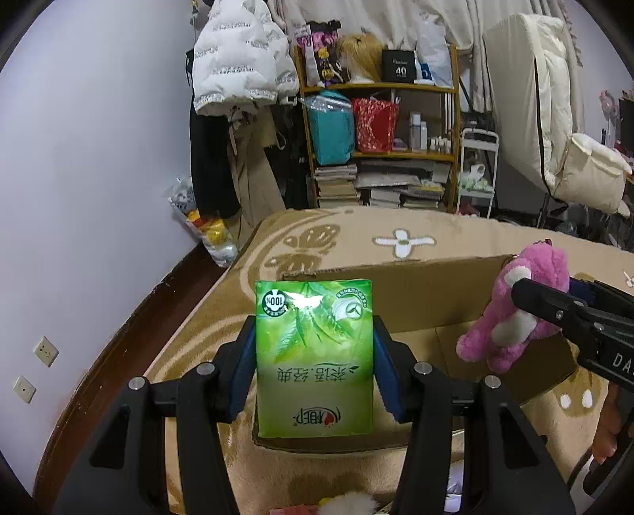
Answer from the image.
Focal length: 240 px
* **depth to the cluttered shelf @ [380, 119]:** 0.899 m.
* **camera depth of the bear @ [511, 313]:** 0.115 m.
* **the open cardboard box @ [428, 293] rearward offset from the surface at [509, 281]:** 0.106 m.
